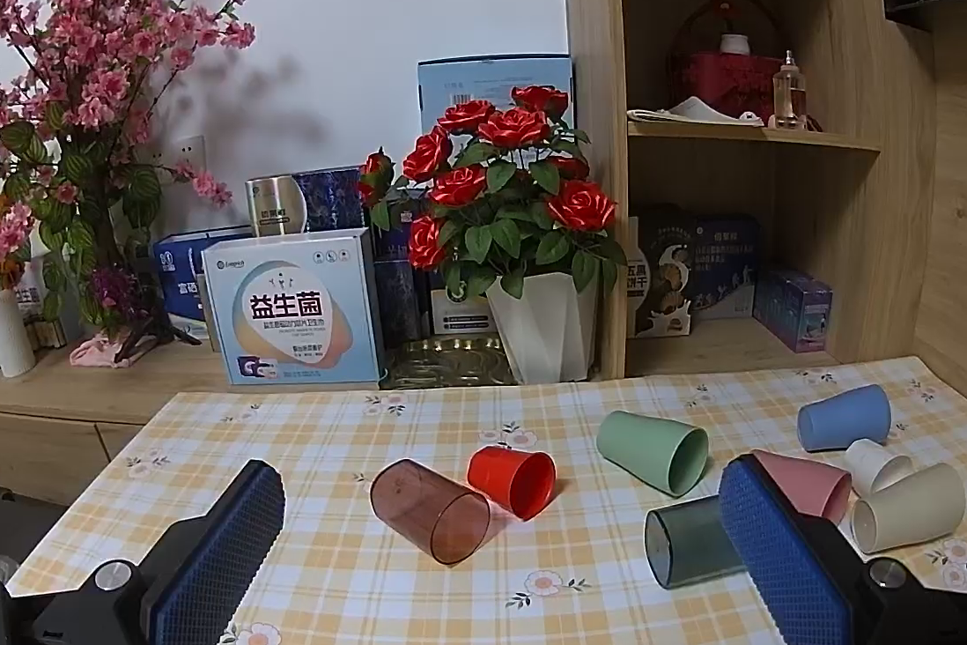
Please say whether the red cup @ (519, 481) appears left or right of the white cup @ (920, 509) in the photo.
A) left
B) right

A

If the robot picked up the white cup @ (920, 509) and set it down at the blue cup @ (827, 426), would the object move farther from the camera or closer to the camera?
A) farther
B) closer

A

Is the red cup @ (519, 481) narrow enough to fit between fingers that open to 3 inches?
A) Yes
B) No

A

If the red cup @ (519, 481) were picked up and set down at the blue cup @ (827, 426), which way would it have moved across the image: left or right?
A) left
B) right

B

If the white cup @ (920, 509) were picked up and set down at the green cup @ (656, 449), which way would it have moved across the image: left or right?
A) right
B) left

B

